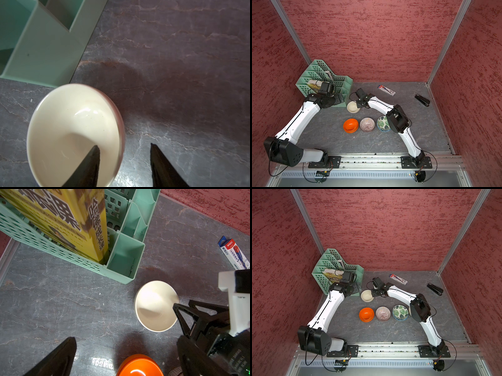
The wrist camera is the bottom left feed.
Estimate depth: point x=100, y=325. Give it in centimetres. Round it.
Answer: The camera is 29 centimetres from point x=100, y=325.
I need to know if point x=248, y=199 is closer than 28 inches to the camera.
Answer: yep
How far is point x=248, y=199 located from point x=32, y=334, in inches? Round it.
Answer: roughly 28 inches
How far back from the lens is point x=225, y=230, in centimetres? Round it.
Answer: About 39 centimetres from the camera.
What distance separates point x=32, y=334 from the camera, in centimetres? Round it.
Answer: That's 26 centimetres.
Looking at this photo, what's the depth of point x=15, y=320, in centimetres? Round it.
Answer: Looks like 26 centimetres.
